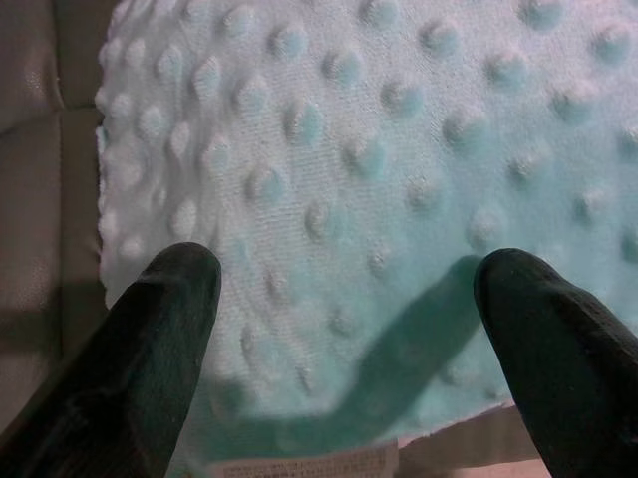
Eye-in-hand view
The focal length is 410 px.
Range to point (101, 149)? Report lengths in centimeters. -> 17.1 centimeters
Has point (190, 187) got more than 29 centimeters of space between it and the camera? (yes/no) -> no
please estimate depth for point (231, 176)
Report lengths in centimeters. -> 11.6 centimeters
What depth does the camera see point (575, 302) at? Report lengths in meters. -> 0.072 meters
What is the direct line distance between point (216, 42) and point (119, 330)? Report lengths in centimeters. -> 9.5 centimeters
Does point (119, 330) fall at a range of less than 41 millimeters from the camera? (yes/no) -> no
